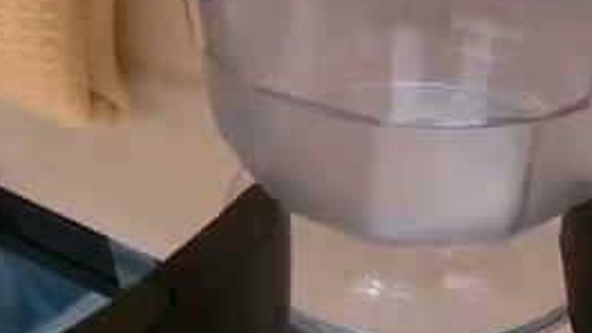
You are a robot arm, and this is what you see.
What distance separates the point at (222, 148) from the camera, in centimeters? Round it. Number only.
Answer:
17
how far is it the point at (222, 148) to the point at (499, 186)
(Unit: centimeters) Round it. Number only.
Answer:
9
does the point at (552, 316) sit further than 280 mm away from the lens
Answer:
No
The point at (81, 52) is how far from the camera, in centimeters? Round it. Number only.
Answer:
15
